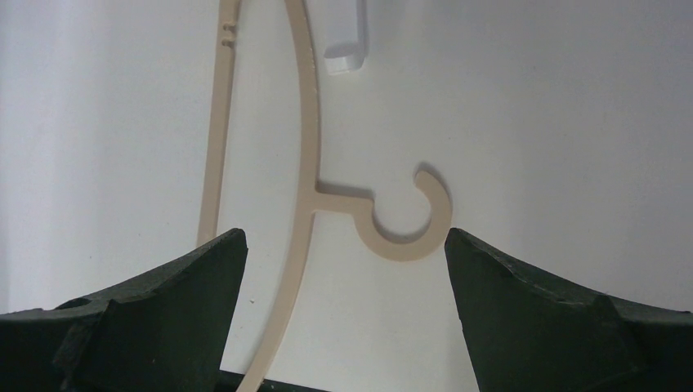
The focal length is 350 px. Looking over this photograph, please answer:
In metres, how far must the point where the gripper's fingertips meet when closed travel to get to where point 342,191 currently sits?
0.15

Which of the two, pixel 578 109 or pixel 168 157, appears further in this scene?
pixel 168 157

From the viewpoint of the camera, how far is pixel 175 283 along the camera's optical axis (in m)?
0.09

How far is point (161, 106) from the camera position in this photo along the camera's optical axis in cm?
34.7

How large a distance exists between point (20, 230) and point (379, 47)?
1.440 ft

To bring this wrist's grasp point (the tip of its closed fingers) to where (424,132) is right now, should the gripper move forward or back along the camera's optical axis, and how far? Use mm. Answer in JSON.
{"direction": "forward", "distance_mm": 134}

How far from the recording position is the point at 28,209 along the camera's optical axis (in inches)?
15.36

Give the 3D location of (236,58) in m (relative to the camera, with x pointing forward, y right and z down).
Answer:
(0.328, -0.106, -0.129)

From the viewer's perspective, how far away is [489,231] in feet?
0.89

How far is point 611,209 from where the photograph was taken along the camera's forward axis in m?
0.25

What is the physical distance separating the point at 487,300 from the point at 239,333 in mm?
277

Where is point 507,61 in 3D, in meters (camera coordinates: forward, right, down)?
(0.269, 0.121, -0.103)

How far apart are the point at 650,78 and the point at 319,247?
276 millimetres

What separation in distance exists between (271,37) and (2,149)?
0.35 meters

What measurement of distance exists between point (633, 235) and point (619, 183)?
3.8 cm

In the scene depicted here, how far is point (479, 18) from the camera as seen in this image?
0.901ft

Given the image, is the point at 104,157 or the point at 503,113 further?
the point at 104,157

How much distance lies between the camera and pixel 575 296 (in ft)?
0.25

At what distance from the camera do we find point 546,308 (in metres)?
0.07

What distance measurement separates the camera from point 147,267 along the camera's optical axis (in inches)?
13.70

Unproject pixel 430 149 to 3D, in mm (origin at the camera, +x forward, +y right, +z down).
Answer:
(282, 65, -38)

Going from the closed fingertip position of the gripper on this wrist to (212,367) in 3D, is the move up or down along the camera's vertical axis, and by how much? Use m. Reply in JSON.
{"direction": "down", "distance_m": 0.037}

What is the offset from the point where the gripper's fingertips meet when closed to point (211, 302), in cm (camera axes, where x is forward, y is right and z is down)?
(-4.0, -4.1, 1.6)

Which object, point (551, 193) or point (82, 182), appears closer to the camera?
point (551, 193)

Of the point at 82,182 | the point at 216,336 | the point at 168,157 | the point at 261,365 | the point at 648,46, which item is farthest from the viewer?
the point at 82,182

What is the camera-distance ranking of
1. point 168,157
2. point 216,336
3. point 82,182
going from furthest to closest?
point 82,182 > point 168,157 > point 216,336

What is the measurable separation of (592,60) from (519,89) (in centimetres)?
5.3
